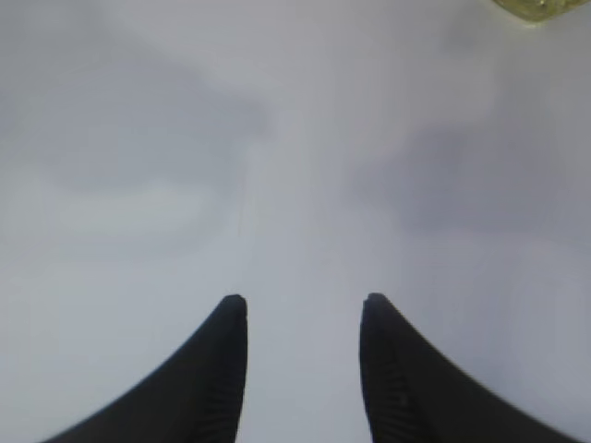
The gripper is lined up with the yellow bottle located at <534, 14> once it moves 13.9 centimeters to the right and 8.2 centimeters up.
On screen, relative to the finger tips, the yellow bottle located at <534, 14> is higher.
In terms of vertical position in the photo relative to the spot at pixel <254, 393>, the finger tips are further up.
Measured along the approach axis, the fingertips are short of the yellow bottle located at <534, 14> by 19.7 centimeters.
